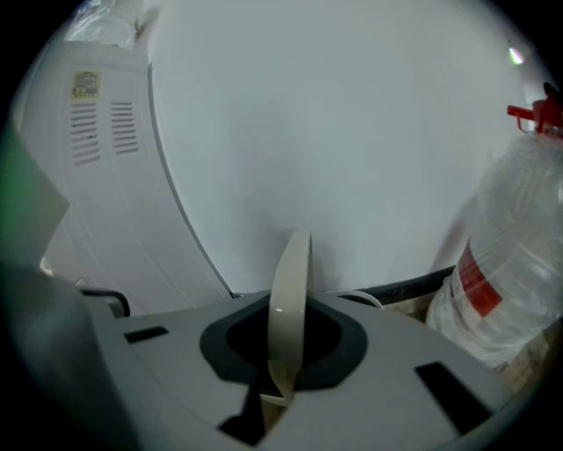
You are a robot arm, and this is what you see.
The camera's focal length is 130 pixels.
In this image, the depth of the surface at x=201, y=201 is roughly 25.6 cm.
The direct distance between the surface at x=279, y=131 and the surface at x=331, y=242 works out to 22.0 cm.
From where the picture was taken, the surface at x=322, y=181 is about 20.6 cm away.
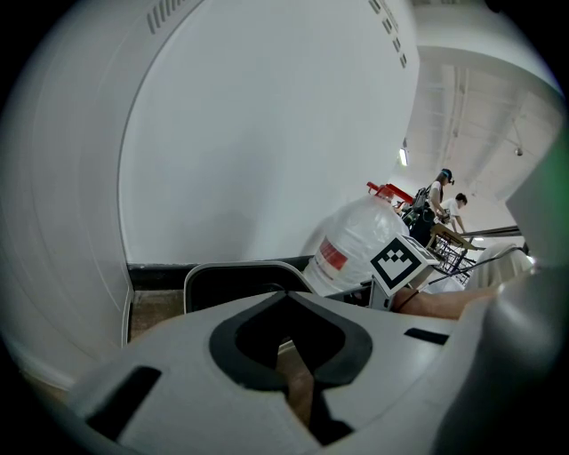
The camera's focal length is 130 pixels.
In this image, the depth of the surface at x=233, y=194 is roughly 31.0 cm.
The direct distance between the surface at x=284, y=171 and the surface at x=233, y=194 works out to 15.1 cm.
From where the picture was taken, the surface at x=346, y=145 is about 42.8 cm away.
